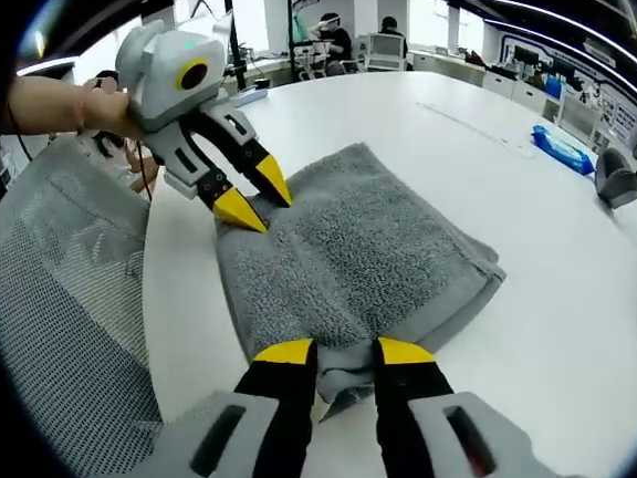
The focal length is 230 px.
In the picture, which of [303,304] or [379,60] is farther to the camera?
[379,60]

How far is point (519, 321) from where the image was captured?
11.9 cm

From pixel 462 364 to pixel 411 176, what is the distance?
0.202 meters

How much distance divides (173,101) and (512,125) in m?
0.659

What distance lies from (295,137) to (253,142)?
6.90 inches

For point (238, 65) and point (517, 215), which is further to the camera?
point (238, 65)

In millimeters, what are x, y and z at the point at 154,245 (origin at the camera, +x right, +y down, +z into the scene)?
(-192, 8, 223)

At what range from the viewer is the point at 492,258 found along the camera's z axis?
0.451ft

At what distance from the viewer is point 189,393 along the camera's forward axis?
11.9 centimetres

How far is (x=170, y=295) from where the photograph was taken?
0.578 ft

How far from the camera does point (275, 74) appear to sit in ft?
6.535

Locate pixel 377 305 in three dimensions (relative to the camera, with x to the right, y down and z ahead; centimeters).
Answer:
(3.4, 3.9, 12.8)

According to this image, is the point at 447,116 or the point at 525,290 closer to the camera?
the point at 525,290

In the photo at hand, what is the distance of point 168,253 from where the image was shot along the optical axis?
0.211m

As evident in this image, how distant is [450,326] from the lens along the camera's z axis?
0.388 feet

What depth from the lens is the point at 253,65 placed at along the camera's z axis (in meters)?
1.857

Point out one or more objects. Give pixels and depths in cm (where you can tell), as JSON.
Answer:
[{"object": "towel", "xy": [348, 253], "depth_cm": 15.5}, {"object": "blue packet", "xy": [559, 149]}, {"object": "grey mesh chair", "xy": [50, 322]}, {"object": "table", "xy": [547, 343]}]

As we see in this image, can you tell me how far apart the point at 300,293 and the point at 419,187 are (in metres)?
0.174
